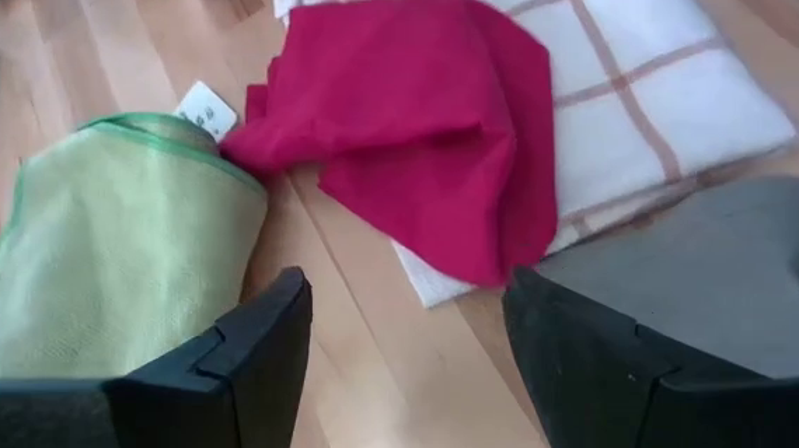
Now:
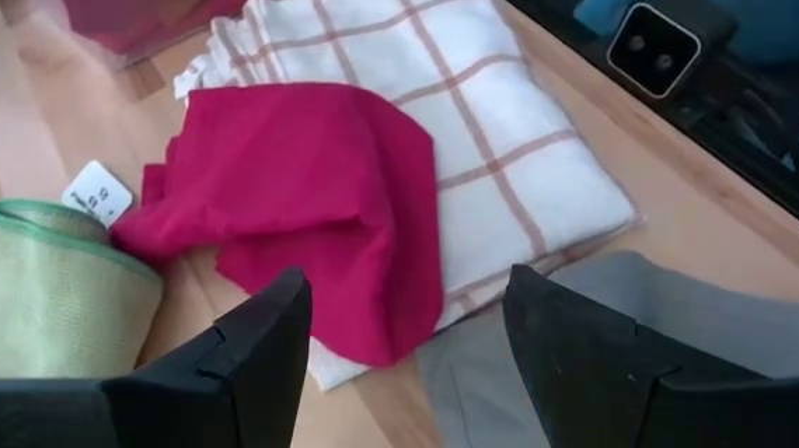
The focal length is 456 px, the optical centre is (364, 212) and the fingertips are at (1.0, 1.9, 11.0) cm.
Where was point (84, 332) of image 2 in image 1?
[200, 238]
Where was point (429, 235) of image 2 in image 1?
[545, 154]
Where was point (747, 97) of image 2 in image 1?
out of view
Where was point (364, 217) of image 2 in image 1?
[485, 124]
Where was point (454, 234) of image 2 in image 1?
[572, 154]
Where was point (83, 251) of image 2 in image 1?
[199, 161]
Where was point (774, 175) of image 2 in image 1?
out of view
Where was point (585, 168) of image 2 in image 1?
[733, 83]
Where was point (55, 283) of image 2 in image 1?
[174, 192]
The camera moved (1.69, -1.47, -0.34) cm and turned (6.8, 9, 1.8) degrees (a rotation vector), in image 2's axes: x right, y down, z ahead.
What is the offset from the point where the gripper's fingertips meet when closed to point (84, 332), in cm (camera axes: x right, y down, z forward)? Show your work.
In image 1: (200, 238)
Lens distortion: small, but there's too little parallax to triangulate reliably
Depth by eye ≈ 20.7 cm
Right of the camera ≈ -12.9 cm
Down from the camera ≈ 5.5 cm
From the fingertips = (right, down, depth) − fingertips = (-12.9, 5.5, 20.7) − (1.0, 1.9, 11.0) = (-13.9, 3.6, 9.7) cm
Between the fingers? no
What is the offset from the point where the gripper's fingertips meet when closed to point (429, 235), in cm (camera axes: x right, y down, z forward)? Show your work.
In image 1: (545, 154)
Lens distortion: small
Corrected for the turn = (545, 154) rotated by (-6.8, -9, -1.8) degrees = (464, 206)
Shift in x = 464 − 429 = 35 px
Pixels from centre = 464 − 364 = 100 px
Depth = (focal length × move right − pixels from centre × move ahead) / shift = (456 × 1.69 − 100 × (-0.34)) / 35 = (770.64 − (-34)) / 35 = 804.64 / 35 = 23.0 cm
Right of the camera = (x − centre x) × depth / focal length = (429 − 364) × 23.0 / 456 = 3.3 cm
Down from the camera = (y − centre y) × depth / focal length = (235 − 212) × 23.0 / 456 = 1.2 cm
From the fingertips = (right, down, depth) − fingertips = (3.3, 1.2, 23.0) − (1.0, 1.9, 11.0) = (2.3, -0.7, 12.0) cm
Between the fingers? no
